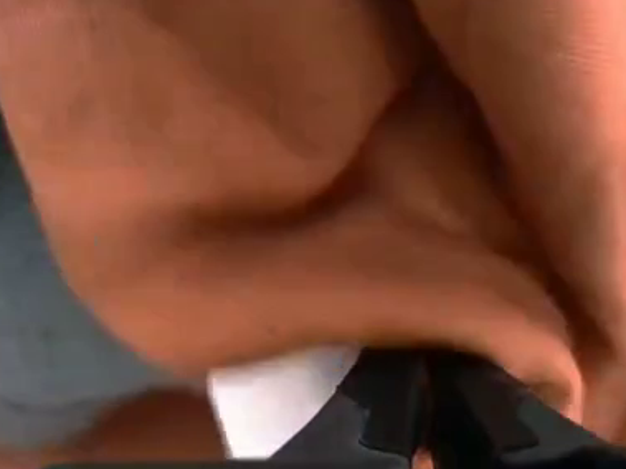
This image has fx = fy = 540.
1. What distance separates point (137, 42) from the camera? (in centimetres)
Point (137, 42) appears at a camera distance of 9.2 cm.
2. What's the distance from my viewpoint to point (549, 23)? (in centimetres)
The camera sees point (549, 23) at a depth of 7.7 cm.
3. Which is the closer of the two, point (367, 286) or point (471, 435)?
The nearer to the camera, of point (367, 286) and point (471, 435), is point (471, 435).
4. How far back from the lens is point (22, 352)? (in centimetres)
Point (22, 352) has a depth from the camera of 12.2 cm.
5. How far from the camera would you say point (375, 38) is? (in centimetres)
Point (375, 38) lies at roughly 9.2 cm from the camera.
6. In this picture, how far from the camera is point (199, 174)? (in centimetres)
Measured from the camera, point (199, 174) is 9.4 cm away.
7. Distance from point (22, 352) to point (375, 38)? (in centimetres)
Taking depth into account, point (375, 38) and point (22, 352) are 10.0 cm apart.
